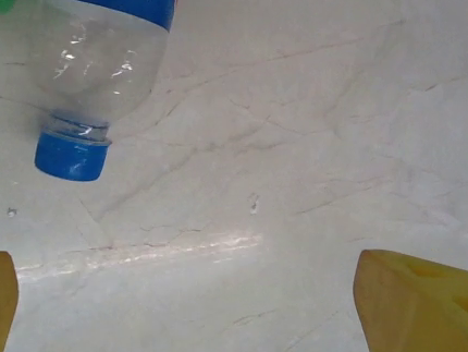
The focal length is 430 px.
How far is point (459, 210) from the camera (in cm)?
32.5
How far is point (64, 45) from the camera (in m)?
0.165
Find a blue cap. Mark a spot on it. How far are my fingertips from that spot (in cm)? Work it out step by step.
Where the fingertips would meet: pixel (184, 274), depth ~ 9.3 cm
Blue cap: pixel (70, 158), depth ~ 17.9 cm
Forward = object depth - fingertip depth = 17.9 - 9.3 = 8.6 cm
Right of the fingertips ~ -4.7 cm
Down from the fingertips ~ -1.6 cm
Distance = sqrt(forward**2 + right**2 + down**2) = sqrt(8.6**2 + (-4.7)**2 + (-1.6)**2) = 9.9 cm
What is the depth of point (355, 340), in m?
0.298
